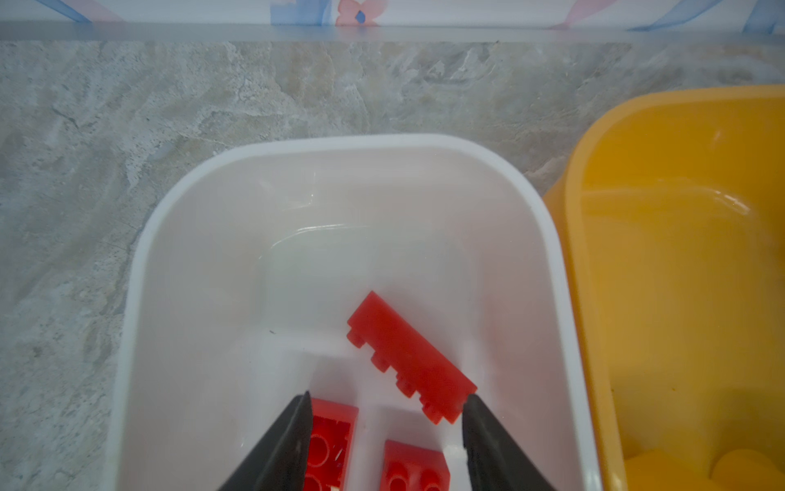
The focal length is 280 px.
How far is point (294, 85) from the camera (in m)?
0.197
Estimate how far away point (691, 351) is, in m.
0.152
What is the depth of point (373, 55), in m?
0.199
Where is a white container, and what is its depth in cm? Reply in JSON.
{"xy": [290, 227], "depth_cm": 16.9}
